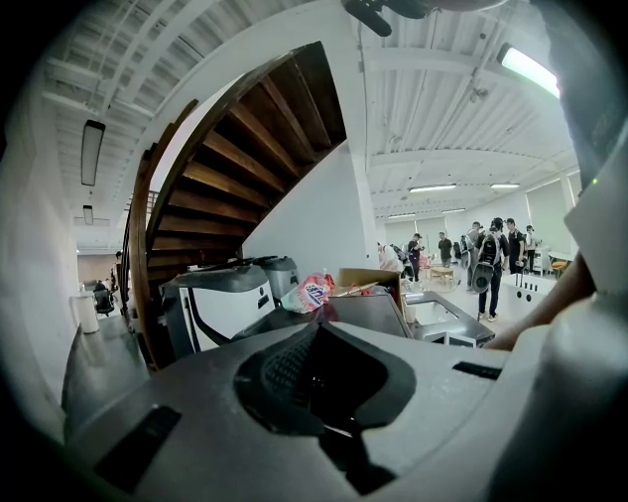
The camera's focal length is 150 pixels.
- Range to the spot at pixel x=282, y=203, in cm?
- Around 187.8 centimetres
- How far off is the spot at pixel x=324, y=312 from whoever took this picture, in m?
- Around 0.660 metres
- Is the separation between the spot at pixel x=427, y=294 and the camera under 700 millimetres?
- No
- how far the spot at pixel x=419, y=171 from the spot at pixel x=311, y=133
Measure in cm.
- Around 241.7 centimetres
